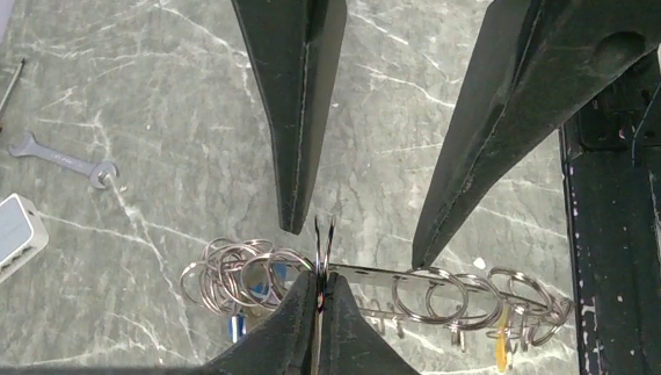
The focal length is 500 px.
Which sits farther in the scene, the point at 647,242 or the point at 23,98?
the point at 23,98

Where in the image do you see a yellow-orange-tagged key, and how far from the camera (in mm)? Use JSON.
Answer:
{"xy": [501, 351], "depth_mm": 382}

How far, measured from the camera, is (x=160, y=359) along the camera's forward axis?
1.528 ft

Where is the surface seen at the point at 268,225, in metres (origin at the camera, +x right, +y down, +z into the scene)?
(-0.060, 0.038, 0.490)

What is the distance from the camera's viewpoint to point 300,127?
0.366ft

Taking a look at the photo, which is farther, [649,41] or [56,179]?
[56,179]

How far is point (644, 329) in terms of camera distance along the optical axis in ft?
1.20

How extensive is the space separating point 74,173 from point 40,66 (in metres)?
0.19

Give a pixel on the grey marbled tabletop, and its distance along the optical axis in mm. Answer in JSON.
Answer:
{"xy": [169, 47], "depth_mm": 622}

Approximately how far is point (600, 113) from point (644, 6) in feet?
1.34

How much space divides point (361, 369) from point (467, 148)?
5.7cm

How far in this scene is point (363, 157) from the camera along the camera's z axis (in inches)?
19.37

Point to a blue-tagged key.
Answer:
(237, 325)

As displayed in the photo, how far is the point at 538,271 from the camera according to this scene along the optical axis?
40.6 cm

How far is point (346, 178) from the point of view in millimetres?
488

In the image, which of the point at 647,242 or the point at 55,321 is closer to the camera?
the point at 647,242

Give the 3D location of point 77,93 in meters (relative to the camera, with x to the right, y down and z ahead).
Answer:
(-0.312, -0.115, 0.635)

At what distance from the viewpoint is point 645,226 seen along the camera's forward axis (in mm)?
393

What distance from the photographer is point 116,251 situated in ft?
1.73

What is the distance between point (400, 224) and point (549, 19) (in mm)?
377

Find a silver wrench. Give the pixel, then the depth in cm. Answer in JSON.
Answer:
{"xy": [65, 160], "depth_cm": 59.3}

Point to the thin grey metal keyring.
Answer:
(436, 290)
